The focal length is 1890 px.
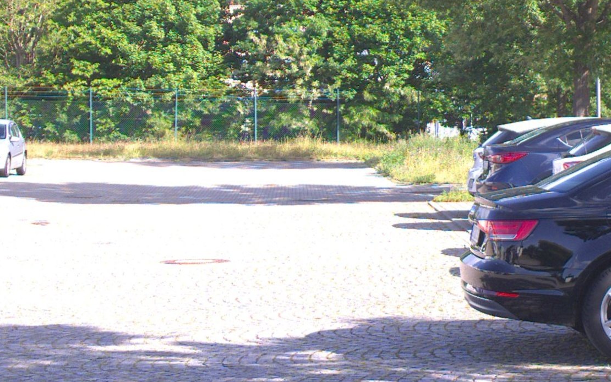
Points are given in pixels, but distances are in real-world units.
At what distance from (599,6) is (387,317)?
16.6 metres

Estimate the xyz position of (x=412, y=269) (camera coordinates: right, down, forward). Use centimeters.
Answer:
(114, 83, 2014)

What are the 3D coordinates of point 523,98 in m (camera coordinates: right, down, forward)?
(7.73, -3.26, 66.77)

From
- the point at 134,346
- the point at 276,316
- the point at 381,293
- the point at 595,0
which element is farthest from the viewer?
the point at 595,0

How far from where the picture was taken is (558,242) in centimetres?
1180

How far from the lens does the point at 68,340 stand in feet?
48.1

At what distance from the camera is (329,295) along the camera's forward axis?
17.4m

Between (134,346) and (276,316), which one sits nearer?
(134,346)

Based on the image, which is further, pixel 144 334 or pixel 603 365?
pixel 144 334

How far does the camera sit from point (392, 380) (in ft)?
38.8

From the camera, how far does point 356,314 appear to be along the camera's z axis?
15908mm

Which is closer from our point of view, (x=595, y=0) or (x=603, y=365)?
(x=603, y=365)

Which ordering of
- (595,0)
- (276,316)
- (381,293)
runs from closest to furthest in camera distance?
1. (276,316)
2. (381,293)
3. (595,0)

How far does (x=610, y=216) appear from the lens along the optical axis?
11.8 m

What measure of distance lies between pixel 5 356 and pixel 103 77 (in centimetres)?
6680

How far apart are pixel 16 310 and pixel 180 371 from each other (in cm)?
460

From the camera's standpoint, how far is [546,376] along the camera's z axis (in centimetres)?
1184

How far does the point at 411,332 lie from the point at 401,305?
205cm

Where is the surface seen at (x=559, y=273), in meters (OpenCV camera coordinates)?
(1.58, 0.51, 11.72)

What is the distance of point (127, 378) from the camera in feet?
40.7

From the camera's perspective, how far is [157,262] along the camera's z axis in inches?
857

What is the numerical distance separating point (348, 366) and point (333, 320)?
2889 millimetres

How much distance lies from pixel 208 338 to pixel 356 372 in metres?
2.39
